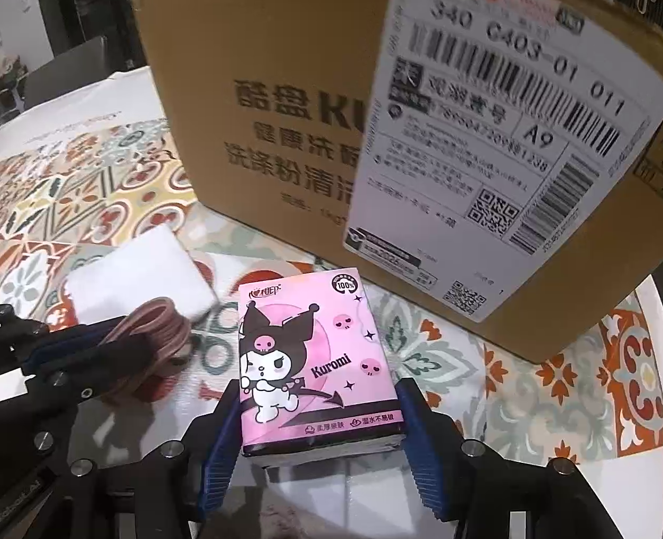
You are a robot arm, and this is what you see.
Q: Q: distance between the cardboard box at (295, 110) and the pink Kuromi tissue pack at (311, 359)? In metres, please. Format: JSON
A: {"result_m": 0.09}
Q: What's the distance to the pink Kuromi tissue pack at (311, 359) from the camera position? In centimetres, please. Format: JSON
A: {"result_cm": 10}
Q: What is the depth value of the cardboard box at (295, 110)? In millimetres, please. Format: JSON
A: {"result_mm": 106}
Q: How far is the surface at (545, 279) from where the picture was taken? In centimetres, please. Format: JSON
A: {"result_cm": 10}
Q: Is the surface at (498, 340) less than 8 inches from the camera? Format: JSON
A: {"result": true}
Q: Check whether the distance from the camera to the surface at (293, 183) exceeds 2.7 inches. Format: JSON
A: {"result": true}
